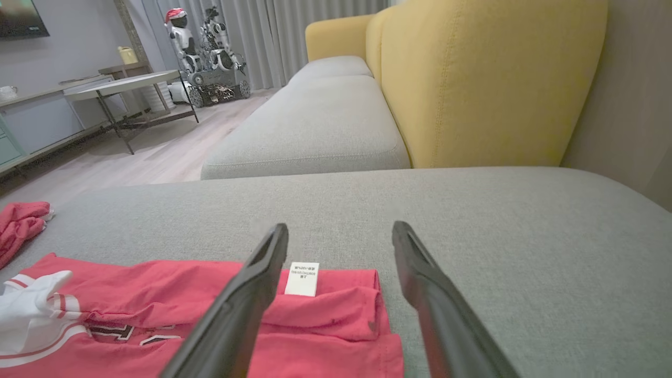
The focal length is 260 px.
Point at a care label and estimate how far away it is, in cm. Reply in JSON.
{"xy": [302, 281], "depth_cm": 22.6}
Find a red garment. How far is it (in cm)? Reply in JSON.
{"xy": [325, 337], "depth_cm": 19.8}
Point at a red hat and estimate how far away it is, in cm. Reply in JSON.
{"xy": [176, 13], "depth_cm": 292.6}
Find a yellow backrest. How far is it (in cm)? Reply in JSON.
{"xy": [489, 61], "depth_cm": 44.6}
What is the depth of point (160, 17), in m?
3.192
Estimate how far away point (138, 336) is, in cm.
22.8
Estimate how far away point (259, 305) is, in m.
0.077
